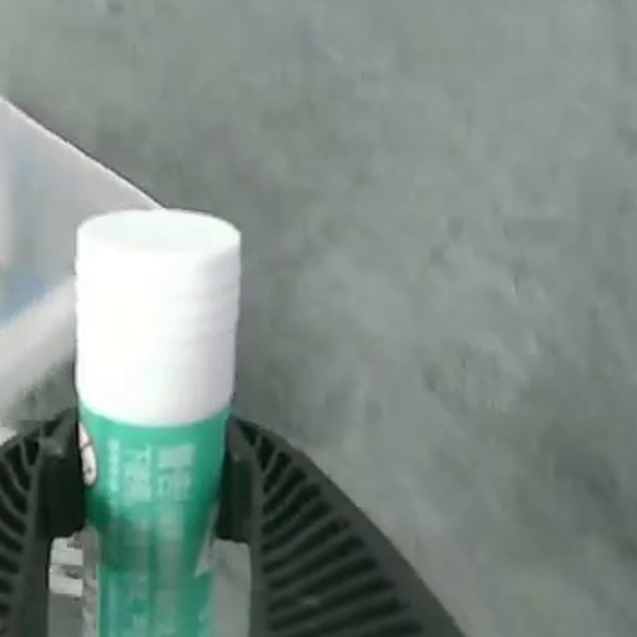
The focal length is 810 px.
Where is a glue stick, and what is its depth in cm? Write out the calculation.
Location: (156, 285)
Edge pixels: (84, 474), (219, 474)
Span in the image = 219 - 84 = 135 px
Real span ~ 2.0 cm
Distance = focal length * real span / span in the image = 810 * 2.0 / 135 = 12.0 cm
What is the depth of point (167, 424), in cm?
11.6
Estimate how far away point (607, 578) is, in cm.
27.6
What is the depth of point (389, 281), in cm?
32.5
